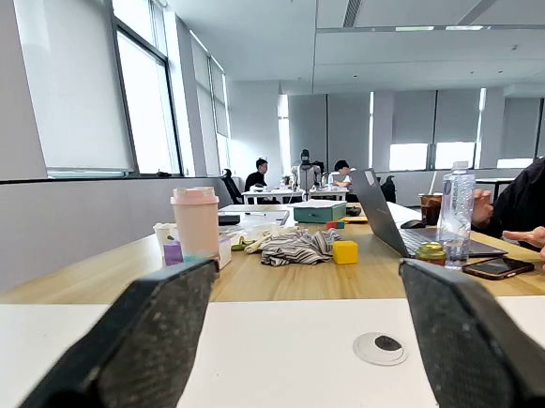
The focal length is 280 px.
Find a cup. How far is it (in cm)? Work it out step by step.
Pixel: (195, 204)
Opposite edges: (192, 189), (202, 252)
Size in pixels = sqrt((202 - 192)**2 + (252 - 189)**2) = 64 px
Actual size ~ 11.3 cm
Distance = focal length * actual size / size in pixels = 280 * 11.3 / 64 = 49.4 cm
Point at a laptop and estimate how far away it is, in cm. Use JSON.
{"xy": [400, 240], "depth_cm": 61.1}
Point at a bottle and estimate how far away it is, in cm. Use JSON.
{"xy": [454, 221], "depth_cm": 52.0}
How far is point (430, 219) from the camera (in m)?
0.899
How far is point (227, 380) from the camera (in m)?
0.254
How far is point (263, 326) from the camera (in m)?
0.333
